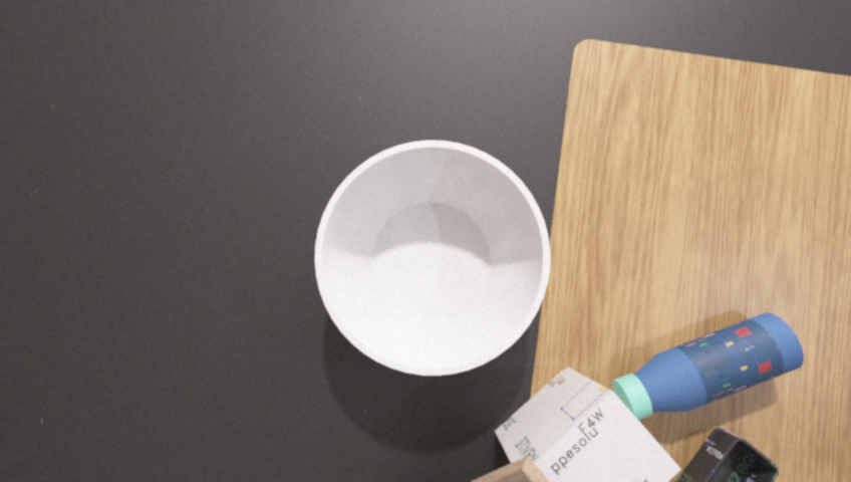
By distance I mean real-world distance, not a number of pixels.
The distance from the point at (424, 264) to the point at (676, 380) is 7.5 in.
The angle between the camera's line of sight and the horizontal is 85°.
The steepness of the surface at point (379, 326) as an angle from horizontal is 63°.
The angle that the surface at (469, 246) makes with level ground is 0°.
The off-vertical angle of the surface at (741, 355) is 73°.
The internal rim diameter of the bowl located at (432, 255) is 5.5 in.
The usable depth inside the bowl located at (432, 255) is 2.6 in.
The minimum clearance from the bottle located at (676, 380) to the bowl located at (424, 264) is 3.4 in.
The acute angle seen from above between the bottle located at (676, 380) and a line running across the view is 20°.
